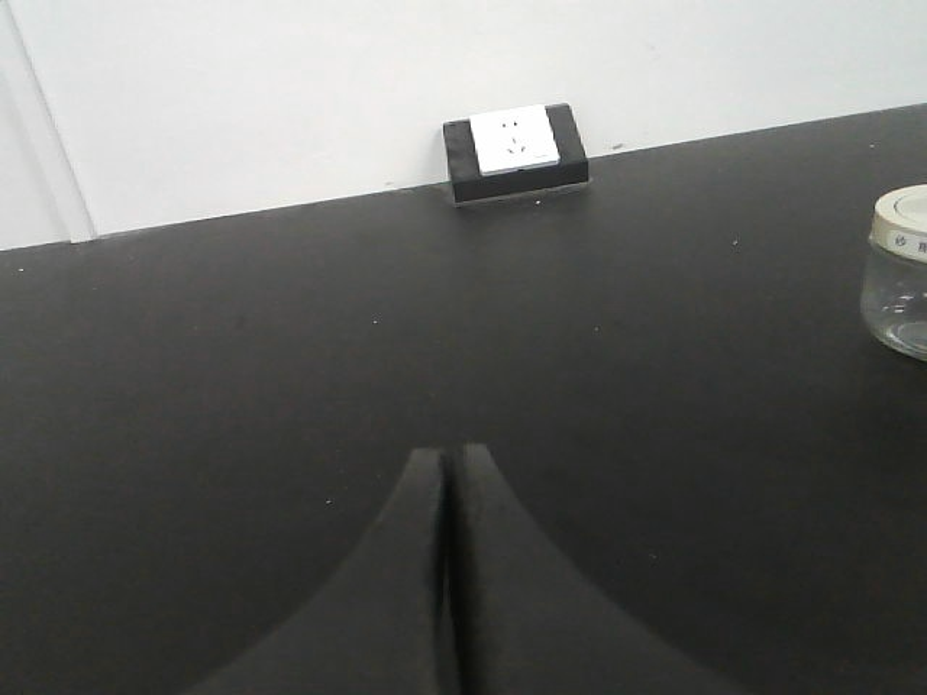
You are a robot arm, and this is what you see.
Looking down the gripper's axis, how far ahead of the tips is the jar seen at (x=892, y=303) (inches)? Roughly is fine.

10 in

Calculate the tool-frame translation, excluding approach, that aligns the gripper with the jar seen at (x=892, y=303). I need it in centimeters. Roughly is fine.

Right: 24 cm; down: 7 cm

